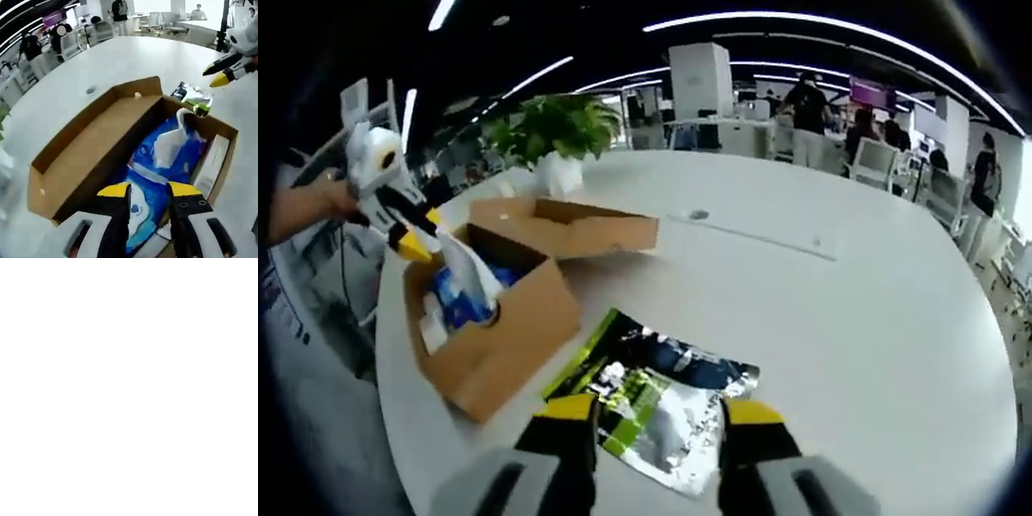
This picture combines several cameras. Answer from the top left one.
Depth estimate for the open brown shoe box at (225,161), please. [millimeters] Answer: 150 mm
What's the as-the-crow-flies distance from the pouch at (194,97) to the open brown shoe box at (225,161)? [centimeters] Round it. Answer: 23 cm
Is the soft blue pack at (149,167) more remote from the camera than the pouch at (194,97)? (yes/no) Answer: no
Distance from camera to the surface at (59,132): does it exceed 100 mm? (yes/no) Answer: yes
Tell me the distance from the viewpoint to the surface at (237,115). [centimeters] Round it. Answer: 26 cm
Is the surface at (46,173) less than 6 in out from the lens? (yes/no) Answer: no
